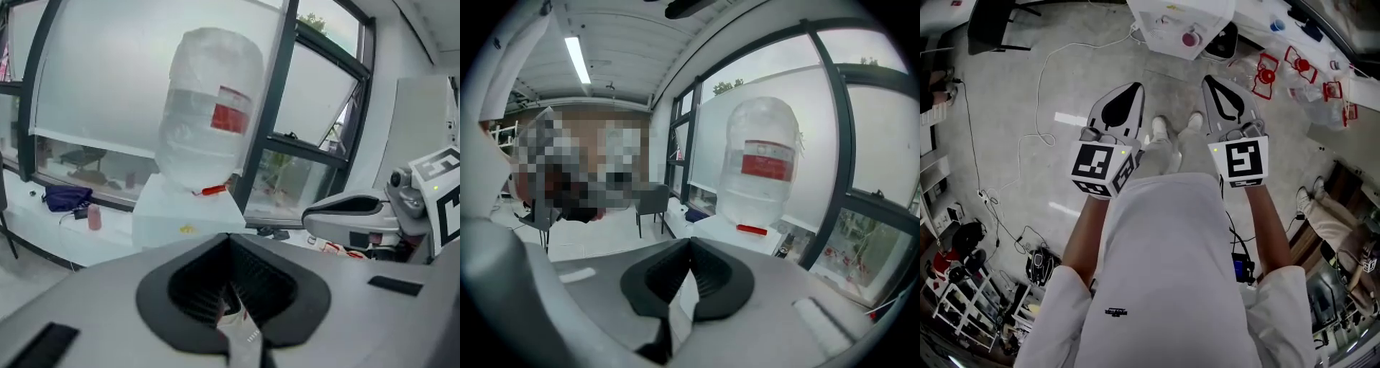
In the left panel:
Input: Estimate the true distance between the dispenser located at 181,214 and the red tap located at 213,191.
Output: 111 mm
Input: Find the distance between the dispenser located at 181,214 and the camera.
Output: 388 mm
Input: Let me know the depth of pixel 311,240.
Output: 1157 mm
Input: What's the straight distance from pixel 249,97 over to pixel 311,240?
Output: 1182 mm
Input: I'd like to know which is nearer the camera: pixel 252,143 or pixel 249,97.
Output: pixel 249,97
Input: How much distance lies between pixel 352,238 and pixel 325,157, point to point?
Output: 1227 mm
